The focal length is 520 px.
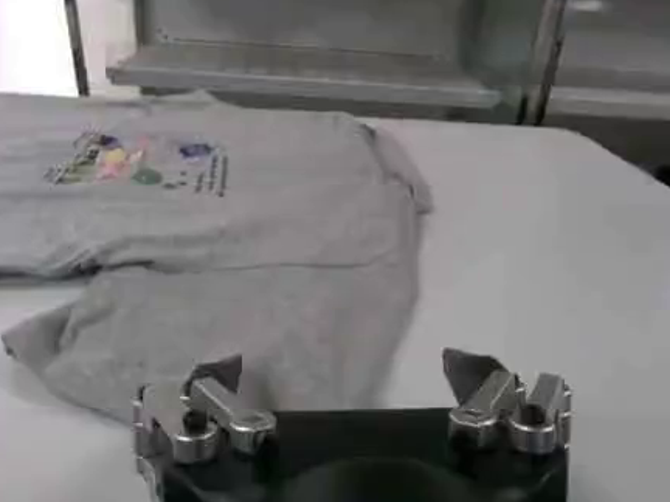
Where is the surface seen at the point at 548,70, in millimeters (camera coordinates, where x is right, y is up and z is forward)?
(458, 387, 1104)

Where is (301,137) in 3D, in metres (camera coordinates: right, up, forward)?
(-0.038, 0.130, 0.589)

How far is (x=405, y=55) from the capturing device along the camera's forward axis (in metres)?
1.526

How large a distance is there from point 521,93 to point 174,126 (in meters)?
0.848

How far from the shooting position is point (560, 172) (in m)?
0.555

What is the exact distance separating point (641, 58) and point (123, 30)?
1.554 metres

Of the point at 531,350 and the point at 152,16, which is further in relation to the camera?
the point at 152,16

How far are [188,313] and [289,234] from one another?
0.375ft

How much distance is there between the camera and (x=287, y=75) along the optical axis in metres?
1.195

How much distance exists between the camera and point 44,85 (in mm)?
1740

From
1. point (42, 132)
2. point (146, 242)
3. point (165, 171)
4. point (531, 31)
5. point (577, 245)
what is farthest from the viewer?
point (531, 31)

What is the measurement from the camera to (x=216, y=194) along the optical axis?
0.431 m

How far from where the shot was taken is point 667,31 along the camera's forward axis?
1533 millimetres

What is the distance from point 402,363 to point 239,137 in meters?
0.383

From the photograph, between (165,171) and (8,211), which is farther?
(165,171)

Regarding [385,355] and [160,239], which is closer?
[385,355]

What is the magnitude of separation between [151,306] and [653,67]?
1791mm

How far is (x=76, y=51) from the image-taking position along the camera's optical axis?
1.026 m

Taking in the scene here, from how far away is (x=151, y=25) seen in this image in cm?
145.4

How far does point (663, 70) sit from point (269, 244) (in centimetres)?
171.3

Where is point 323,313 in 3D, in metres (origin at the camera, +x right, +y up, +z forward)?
(-0.007, -0.036, 0.296)

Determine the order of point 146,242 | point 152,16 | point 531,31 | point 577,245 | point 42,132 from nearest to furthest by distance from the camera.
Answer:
point 146,242, point 577,245, point 42,132, point 531,31, point 152,16

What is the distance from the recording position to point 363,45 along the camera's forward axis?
4.973 feet
